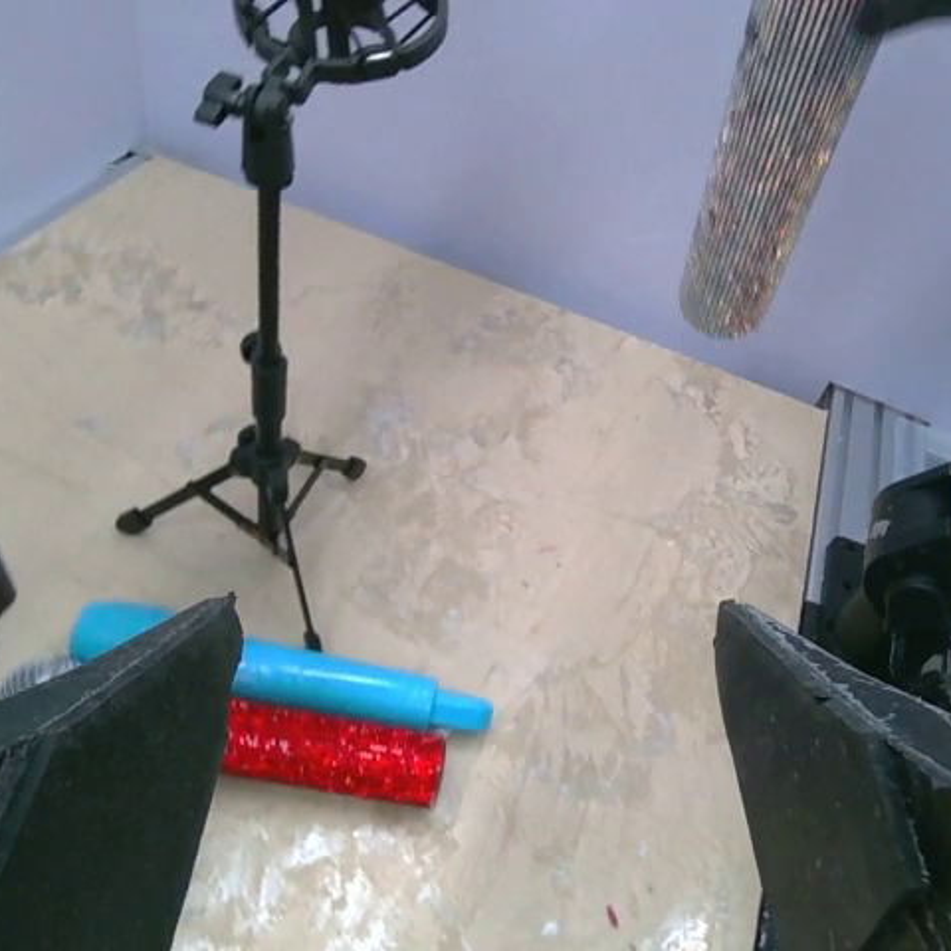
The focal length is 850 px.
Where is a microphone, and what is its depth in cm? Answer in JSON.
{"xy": [383, 40], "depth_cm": 39.4}
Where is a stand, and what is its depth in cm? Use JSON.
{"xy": [266, 454], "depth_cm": 48.9}
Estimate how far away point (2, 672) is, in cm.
47.2
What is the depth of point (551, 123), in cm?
72.6
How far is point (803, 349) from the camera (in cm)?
79.4
